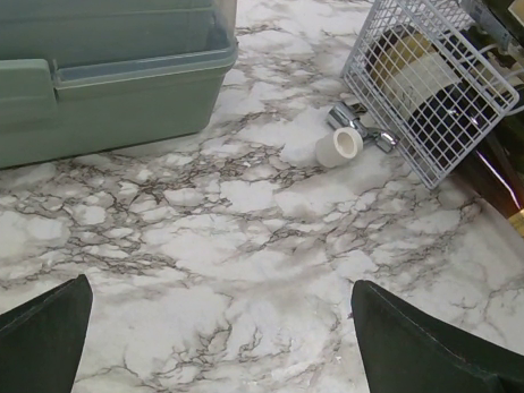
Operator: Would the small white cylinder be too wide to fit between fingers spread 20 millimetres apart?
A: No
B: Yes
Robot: B
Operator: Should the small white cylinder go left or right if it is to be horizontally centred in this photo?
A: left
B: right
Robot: A
